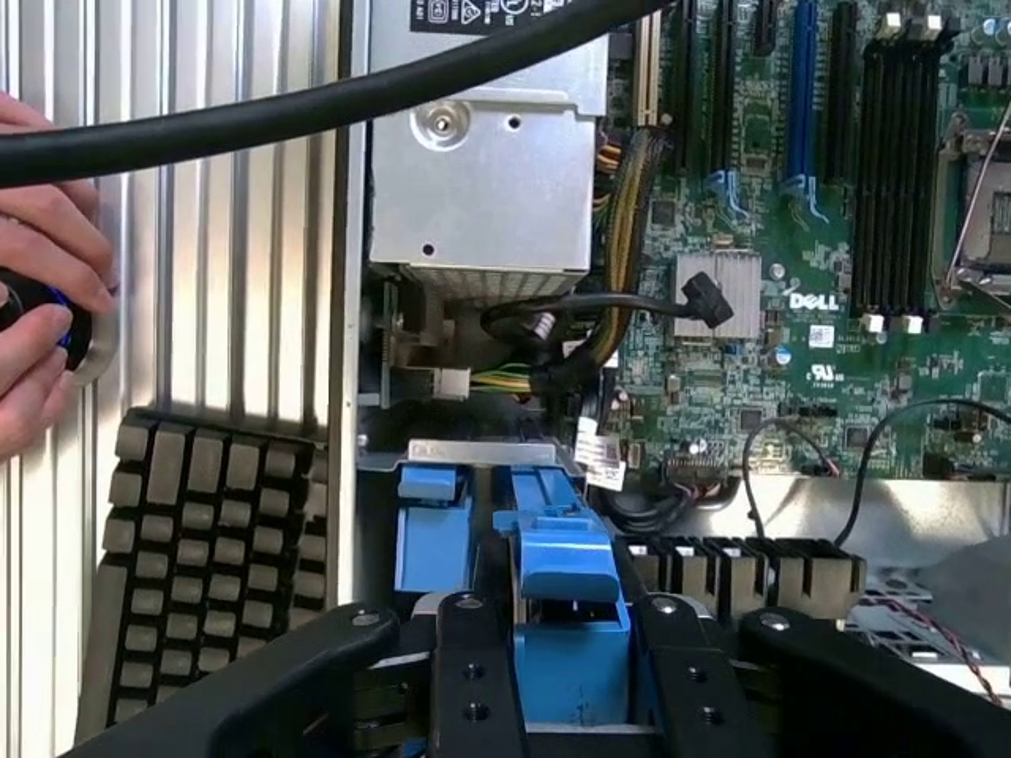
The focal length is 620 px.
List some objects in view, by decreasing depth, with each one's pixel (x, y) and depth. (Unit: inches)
green motherboard: [798, 351], 13.0 in
black power connector: [706, 302], 10.3 in
silver power supply: [482, 195], 6.9 in

